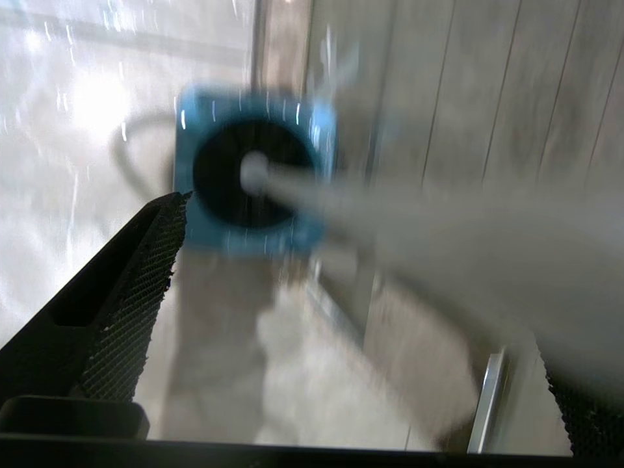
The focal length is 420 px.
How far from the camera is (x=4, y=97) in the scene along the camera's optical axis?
347 mm

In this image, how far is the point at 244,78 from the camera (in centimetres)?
39.0

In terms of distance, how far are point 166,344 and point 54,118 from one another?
0.244 meters

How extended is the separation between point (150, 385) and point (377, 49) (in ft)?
1.387

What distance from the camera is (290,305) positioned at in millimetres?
471

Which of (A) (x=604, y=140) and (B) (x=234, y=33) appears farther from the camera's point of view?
(A) (x=604, y=140)

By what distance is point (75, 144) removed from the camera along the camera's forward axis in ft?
1.209

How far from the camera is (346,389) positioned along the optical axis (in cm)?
51.8

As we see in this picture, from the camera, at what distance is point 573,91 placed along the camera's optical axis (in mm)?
486

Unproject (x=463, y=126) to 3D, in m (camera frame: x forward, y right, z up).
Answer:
(0.457, 0.166, 0.118)

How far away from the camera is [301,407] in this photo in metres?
0.506

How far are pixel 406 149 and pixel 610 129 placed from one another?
0.280 metres

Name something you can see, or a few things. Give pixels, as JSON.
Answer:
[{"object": "blurred brush handle", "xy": [474, 234]}]

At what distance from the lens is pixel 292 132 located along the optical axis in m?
0.272

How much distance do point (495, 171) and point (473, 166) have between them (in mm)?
31

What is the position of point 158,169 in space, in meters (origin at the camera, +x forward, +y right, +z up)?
(0.392, -0.146, 0.061)

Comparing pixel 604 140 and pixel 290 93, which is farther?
pixel 604 140
